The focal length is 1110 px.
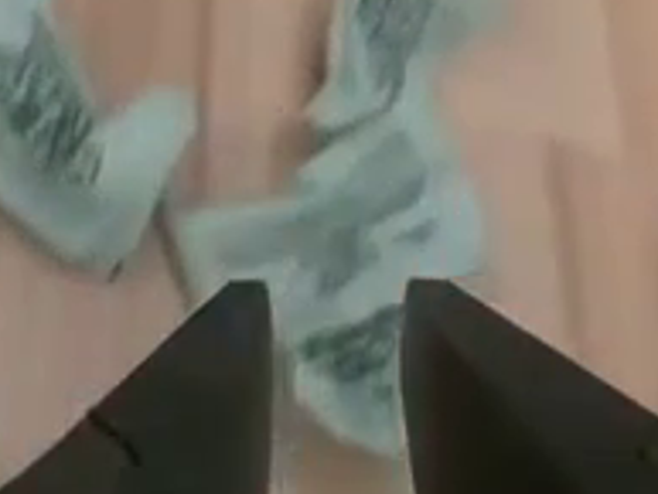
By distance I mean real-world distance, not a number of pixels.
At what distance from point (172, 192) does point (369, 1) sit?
6.2 cm

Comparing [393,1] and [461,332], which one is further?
[393,1]

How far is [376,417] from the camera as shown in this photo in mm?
201

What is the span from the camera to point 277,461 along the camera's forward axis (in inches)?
7.49

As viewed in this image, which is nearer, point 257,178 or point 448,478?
point 448,478

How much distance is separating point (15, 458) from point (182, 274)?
4.2 centimetres

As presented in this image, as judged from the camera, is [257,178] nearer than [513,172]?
Yes

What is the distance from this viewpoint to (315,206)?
20.7 cm

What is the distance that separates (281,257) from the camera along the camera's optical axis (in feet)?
0.660

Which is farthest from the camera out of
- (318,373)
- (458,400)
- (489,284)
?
(489,284)

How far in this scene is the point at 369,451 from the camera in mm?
199

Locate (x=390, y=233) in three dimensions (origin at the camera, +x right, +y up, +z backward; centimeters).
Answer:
(1.1, 0.3, -21.3)

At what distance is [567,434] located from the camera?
76mm

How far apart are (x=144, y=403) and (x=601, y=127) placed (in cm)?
19.0

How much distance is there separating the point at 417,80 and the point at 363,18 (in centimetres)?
1.7

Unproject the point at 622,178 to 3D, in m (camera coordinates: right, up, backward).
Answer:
(0.063, 0.015, -0.247)

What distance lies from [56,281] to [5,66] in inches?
1.45

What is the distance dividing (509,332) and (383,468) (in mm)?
110

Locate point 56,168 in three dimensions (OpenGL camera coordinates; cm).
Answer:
(-4.5, 1.3, -17.9)

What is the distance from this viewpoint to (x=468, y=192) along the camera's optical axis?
0.740 ft

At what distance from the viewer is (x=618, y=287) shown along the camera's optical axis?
23.8 centimetres

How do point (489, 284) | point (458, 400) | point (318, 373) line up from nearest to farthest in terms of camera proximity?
point (458, 400) < point (318, 373) < point (489, 284)

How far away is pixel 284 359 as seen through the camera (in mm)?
196
